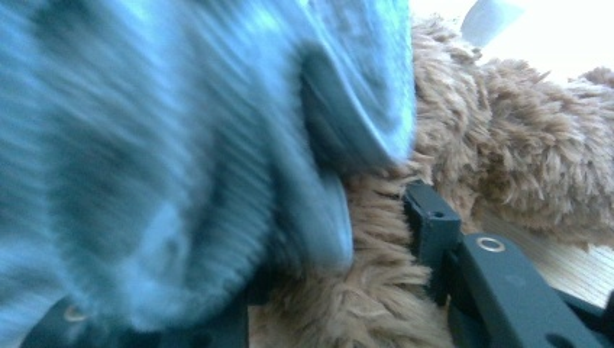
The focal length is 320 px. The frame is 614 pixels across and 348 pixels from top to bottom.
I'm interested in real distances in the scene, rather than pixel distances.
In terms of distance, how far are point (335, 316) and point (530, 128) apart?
7.9cm

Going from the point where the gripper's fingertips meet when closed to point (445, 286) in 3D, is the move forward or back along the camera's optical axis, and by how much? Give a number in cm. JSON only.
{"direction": "back", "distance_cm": 3.6}

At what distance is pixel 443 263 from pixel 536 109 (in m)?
0.057

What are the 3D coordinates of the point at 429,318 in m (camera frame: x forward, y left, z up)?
(0.074, -0.029, -0.034)

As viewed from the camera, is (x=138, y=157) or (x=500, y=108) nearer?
(x=138, y=157)

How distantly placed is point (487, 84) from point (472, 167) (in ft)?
0.085

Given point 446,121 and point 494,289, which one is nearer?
point 494,289

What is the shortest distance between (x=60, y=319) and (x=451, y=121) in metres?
0.101

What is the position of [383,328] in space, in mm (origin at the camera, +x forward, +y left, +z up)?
(72, -18, -36)

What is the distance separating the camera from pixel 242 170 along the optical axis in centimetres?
6.3

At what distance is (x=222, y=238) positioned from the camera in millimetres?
64

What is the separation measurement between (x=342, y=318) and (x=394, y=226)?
0.026 meters

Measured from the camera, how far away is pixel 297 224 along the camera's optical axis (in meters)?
0.071

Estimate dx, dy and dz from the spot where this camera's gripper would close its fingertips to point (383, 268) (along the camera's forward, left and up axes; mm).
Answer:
(-35, -10, -17)

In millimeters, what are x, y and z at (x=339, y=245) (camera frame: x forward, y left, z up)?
(74, -8, -17)

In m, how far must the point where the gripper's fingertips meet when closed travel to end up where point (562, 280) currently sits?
0.123

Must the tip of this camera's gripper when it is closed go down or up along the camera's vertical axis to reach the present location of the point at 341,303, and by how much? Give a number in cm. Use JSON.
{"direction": "down", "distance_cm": 2.4}

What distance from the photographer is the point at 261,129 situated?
2.45 inches

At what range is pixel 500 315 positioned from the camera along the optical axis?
5.4cm

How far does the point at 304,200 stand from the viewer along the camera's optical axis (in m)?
0.069

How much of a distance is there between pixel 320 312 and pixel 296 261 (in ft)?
0.044

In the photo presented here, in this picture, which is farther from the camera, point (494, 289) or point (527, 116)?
point (527, 116)

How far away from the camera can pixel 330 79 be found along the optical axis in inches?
2.63

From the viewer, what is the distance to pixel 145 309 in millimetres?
56

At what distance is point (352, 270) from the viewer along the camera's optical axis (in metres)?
0.077
